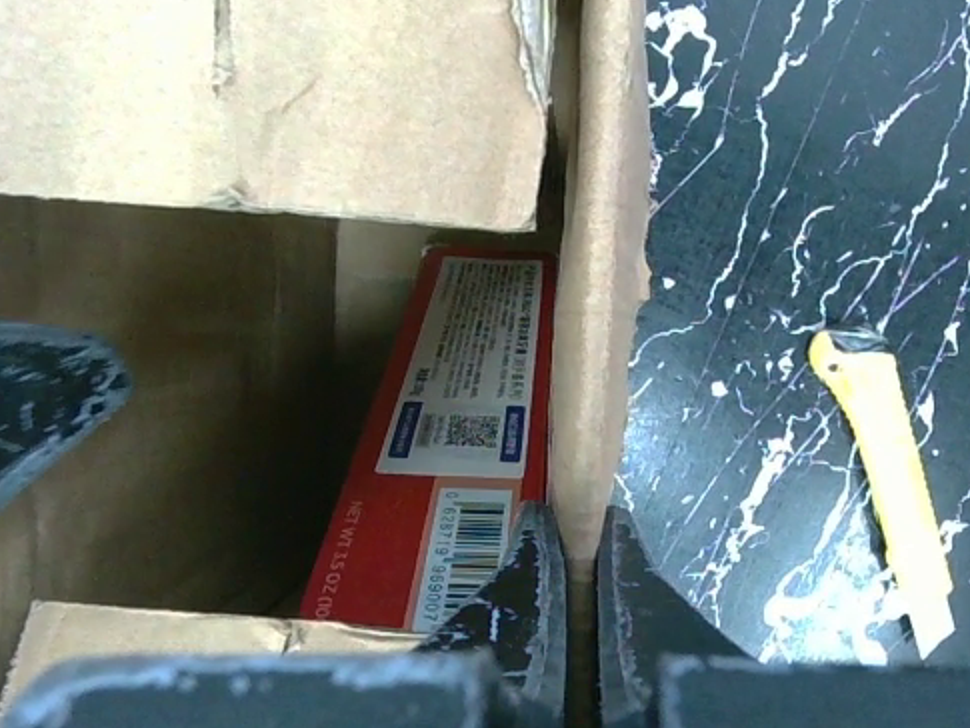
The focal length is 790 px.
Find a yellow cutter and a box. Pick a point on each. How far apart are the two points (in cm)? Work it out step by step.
Yellow cutter: pixel (853, 359), depth ≈ 32.6 cm
Box: pixel (243, 109), depth ≈ 10.2 cm
Offset in the image plane ≈ 15.4 cm
Depth offset = 32.6 − 10.2 = 22.4 cm
Distance = √(offset in the image plane² + depth offset²) = √(15.4² + 22.4²) = 27.2 cm
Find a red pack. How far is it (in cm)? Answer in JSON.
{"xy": [453, 451], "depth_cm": 19.4}
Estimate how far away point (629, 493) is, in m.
0.332
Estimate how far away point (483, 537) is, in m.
0.172
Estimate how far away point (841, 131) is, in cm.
32.0
